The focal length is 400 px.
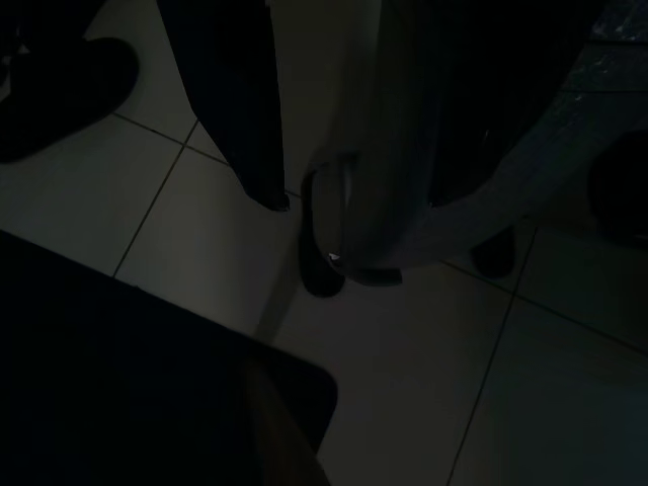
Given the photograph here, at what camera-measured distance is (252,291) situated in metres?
0.651

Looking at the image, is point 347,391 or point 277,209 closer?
point 277,209

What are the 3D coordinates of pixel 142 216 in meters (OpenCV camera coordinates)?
(-0.298, -0.058, 0.655)

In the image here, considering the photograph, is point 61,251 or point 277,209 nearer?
point 277,209

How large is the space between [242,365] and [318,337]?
0.412 feet

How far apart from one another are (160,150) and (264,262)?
0.259 metres

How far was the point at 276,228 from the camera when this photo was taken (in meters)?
0.665

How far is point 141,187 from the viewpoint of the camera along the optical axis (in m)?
0.660

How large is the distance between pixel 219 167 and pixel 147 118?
0.150 meters

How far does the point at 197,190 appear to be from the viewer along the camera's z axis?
0.664 meters

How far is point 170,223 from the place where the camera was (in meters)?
0.655

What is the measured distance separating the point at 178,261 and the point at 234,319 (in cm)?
13.0

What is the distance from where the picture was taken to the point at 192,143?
2.214 ft

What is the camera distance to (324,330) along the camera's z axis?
651 mm

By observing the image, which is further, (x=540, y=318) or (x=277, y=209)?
(x=540, y=318)

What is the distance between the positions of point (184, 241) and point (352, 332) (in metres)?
0.311

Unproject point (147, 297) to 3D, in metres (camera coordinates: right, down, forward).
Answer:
(-0.280, 0.072, 0.633)

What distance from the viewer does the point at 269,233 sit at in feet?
2.176

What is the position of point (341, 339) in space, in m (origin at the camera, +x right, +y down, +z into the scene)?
(0.028, 0.143, 0.652)

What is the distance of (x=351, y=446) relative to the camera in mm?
636
